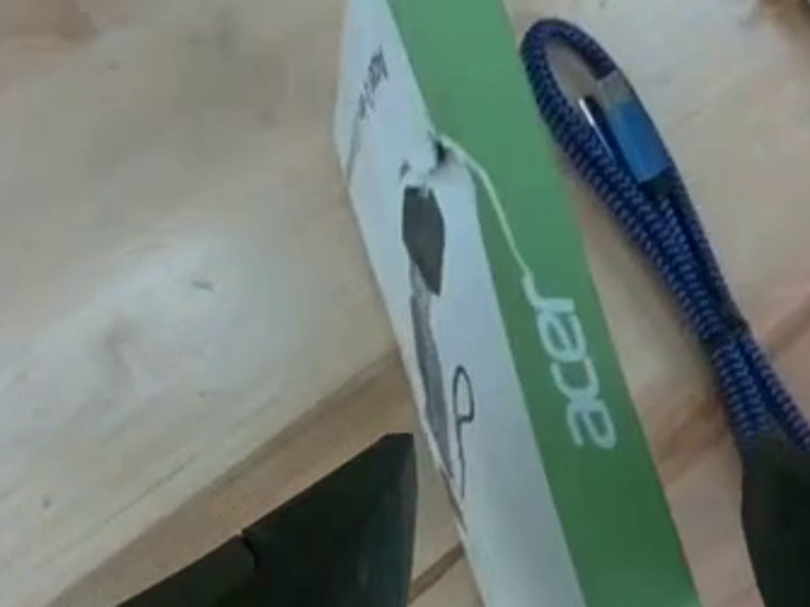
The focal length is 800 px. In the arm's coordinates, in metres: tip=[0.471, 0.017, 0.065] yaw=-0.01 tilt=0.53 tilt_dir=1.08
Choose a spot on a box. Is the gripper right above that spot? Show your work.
Box: at (528, 419)
Going straight down, the gripper lands at: (598, 482)
Offset right in the image ≈ -0.013 m
Offset up in the image ≈ 0.009 m
Image right, in the arm's axes = (cos(yaw), sin(yaw)) = (cos(-0.01), sin(-0.01)) = (1.000, -0.010)
Image up, in the arm's axes = (-sin(yaw), cos(yaw)) = (0.010, 1.000)
Move = offset right × image right + offset up × image up = -0.013 × (1.000, -0.010) + 0.009 × (0.010, 1.000) = (-0.013, 0.009) m
New position = tip + move = (0.471, 0.017) + (-0.013, 0.009) = (0.458, 0.026) m
Distance to move = √((-0.013)² + 0.009²) = 0.016 m
Lined up (within 0.02 m)? 0.016 < 0.02, so yes
